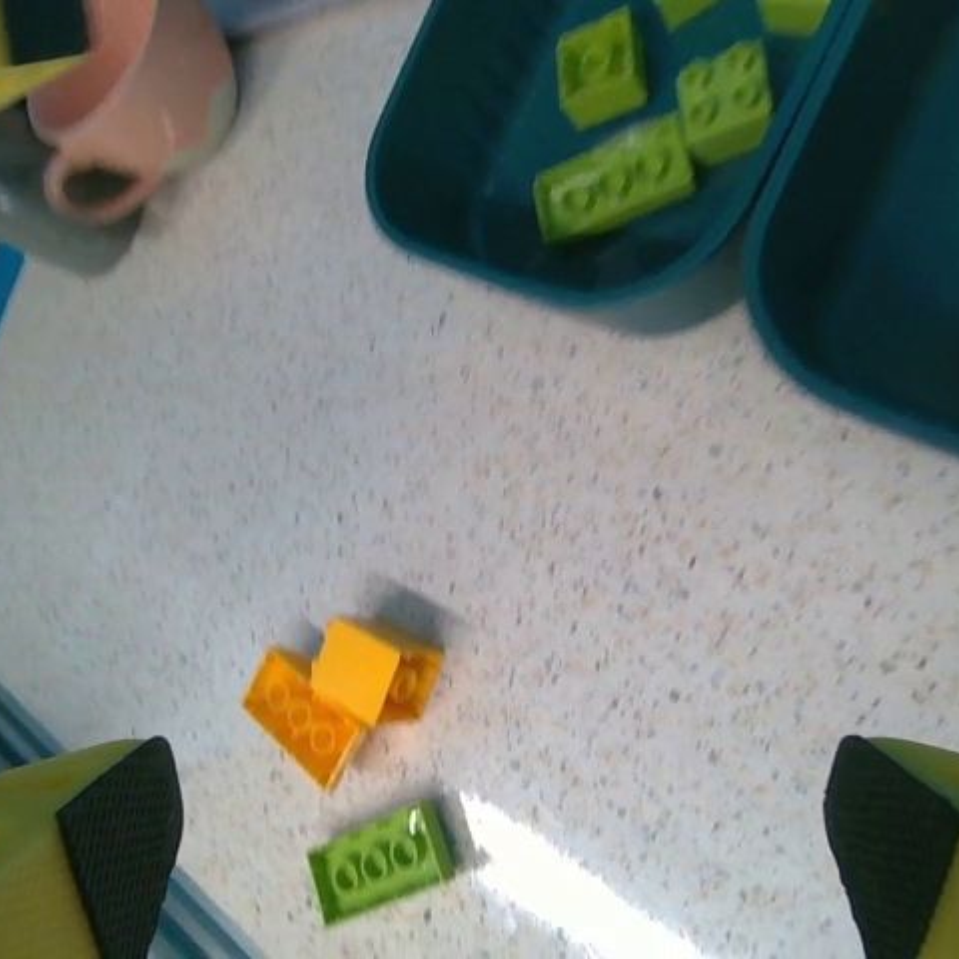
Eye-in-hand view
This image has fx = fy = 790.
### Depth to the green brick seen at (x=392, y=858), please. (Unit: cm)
Approximately 31.1 cm.

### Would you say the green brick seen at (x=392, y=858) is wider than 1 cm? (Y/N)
Y.

